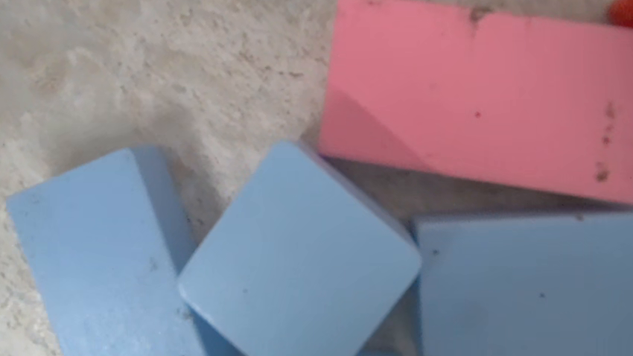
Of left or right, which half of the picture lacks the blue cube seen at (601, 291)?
Left.

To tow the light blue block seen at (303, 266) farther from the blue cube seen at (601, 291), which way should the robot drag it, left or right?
Left.

